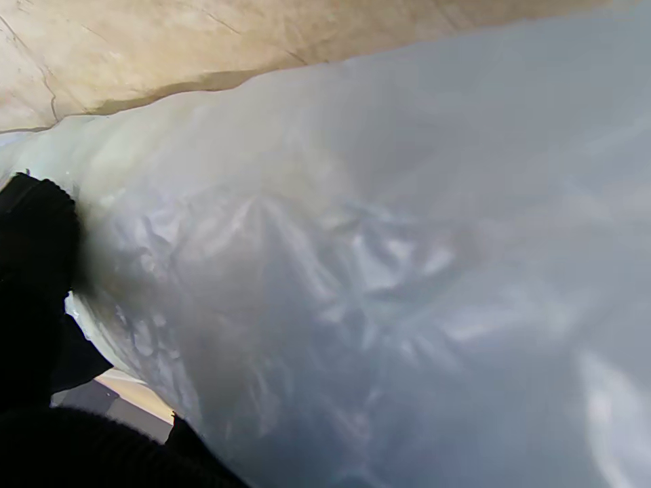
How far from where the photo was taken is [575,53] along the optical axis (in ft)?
0.228

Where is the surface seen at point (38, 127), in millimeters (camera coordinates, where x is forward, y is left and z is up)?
(186, 151, 62)

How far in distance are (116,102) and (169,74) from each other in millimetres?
39

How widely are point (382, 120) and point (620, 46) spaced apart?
0.134ft

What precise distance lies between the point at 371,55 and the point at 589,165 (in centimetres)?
5.2

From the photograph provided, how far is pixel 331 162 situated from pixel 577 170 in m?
0.045

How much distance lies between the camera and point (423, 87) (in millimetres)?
80

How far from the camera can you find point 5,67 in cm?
14.6

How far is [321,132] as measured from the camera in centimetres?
8.6

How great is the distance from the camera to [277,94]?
0.096 metres

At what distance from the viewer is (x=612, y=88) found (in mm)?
65

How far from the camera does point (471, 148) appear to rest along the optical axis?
7.3 cm

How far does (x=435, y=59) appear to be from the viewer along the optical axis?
0.082 meters

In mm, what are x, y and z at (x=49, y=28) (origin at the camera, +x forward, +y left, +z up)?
(118, 92, 72)

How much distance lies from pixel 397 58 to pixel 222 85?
0.060 m

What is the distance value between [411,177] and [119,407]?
0.642 metres

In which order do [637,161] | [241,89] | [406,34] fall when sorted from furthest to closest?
[241,89] > [406,34] > [637,161]

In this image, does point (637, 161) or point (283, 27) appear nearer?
point (637, 161)

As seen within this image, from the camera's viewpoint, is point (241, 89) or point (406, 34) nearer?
point (406, 34)

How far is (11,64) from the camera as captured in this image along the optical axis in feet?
0.471

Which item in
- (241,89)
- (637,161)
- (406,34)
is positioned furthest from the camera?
(241,89)

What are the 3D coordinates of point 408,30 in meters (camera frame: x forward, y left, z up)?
(0.084, -0.018, 0.047)

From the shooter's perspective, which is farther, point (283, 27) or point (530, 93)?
point (283, 27)
